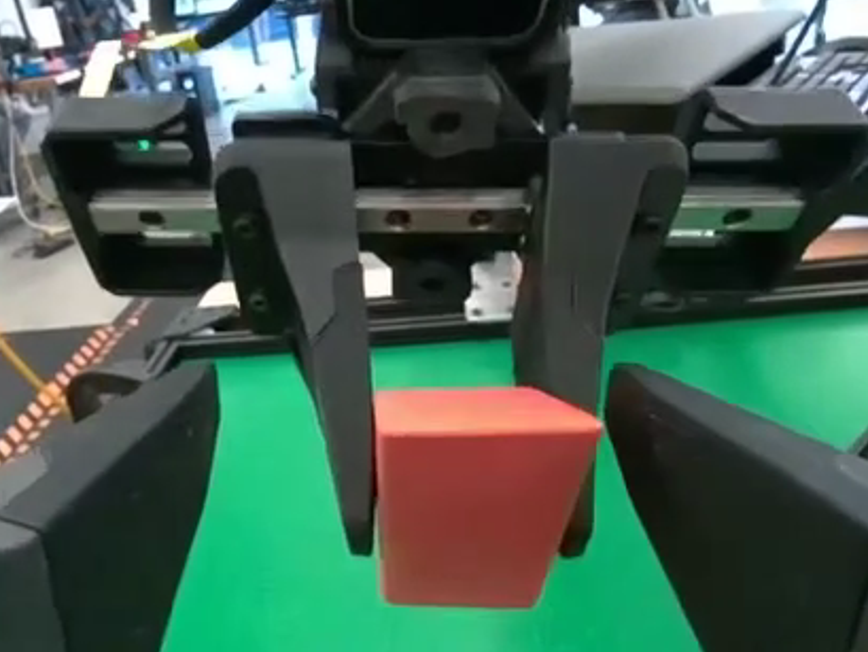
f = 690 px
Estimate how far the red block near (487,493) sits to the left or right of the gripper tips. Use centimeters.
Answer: 1.1cm to the right
